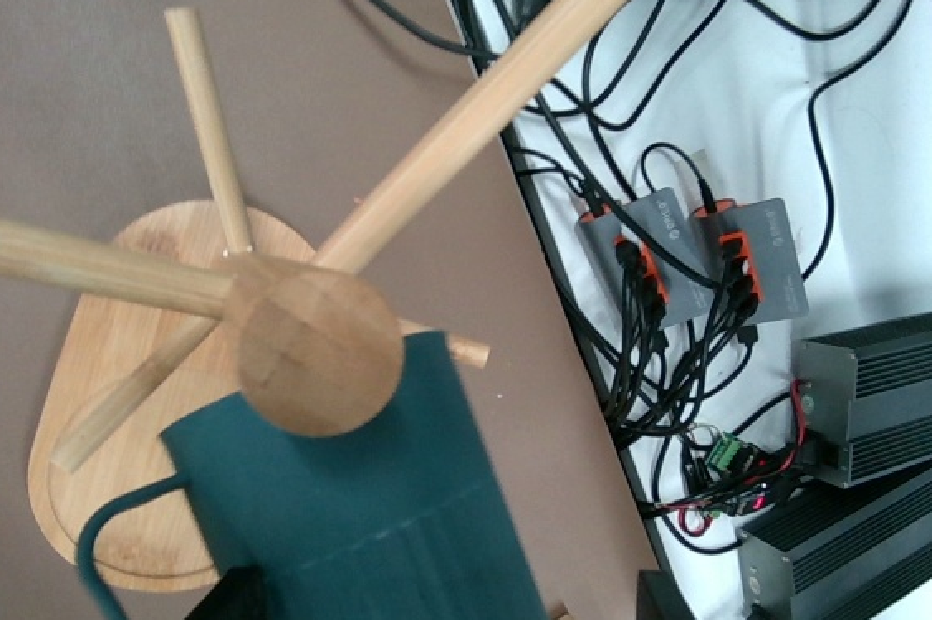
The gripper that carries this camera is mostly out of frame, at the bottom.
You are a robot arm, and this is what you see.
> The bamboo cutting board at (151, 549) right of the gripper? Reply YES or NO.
NO
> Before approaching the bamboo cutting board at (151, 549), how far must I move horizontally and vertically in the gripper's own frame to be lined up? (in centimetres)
17.6 centimetres to the left / 5.5 centimetres down
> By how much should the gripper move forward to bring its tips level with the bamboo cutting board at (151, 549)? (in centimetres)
approximately 18.2 centimetres
